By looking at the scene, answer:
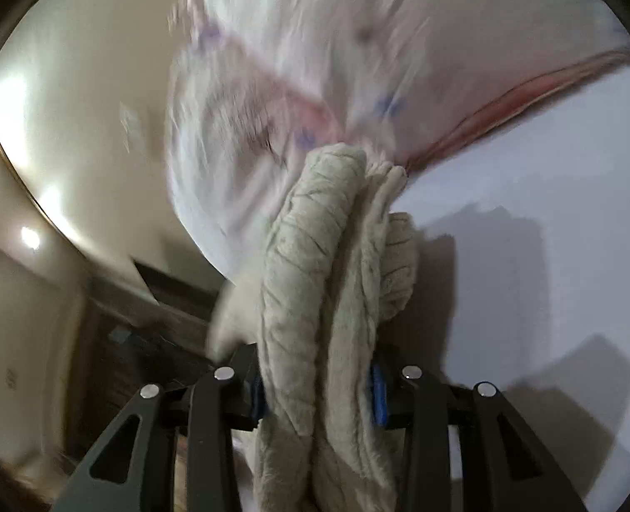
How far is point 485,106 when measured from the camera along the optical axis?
0.134m

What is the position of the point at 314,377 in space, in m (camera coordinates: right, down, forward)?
(0.000, 0.042, 0.082)

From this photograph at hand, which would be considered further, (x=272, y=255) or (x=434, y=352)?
(x=434, y=352)

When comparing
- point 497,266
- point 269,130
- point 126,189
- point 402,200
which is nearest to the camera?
point 497,266

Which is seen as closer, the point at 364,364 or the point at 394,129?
the point at 364,364

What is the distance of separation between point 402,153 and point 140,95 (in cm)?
53.0

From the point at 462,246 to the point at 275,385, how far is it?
0.140 meters

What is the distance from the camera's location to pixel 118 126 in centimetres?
43.8

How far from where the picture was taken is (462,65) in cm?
11.2

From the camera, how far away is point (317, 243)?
9.2 cm

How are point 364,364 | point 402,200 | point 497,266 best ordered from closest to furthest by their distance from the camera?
1. point 364,364
2. point 497,266
3. point 402,200

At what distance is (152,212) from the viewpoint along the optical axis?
0.794m

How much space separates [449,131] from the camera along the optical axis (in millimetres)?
171

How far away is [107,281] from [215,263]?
2.891 metres

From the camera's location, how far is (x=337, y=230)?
0.322 ft

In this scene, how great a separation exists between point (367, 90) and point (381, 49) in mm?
39

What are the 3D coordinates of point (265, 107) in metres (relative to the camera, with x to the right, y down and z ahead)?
(-0.057, -0.171, 0.257)

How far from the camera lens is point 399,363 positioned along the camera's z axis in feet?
0.279

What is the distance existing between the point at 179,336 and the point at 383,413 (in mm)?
3215

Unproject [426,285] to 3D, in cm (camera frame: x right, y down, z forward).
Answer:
(7.9, 2.0, 16.8)

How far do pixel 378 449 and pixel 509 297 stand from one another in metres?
0.102

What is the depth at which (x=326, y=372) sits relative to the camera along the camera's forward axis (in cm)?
8.5
